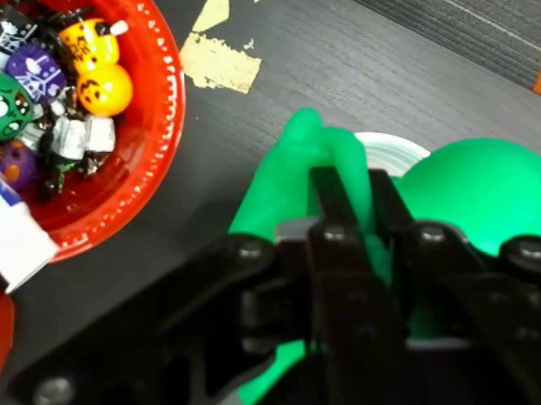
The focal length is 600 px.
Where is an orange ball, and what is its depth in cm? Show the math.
Location: (105, 85)
Opposite edges: (81, 102), (130, 80)
Span in pixels = √((130 - 81)² + (102 - 80)²) = 54 px
Real span ≈ 2.9 cm
Distance = focal length × real span / span in pixels = 600 × 2.9 / 54 = 32.2 cm
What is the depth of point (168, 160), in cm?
31.7
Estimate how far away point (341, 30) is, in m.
0.39
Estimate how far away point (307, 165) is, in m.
0.17
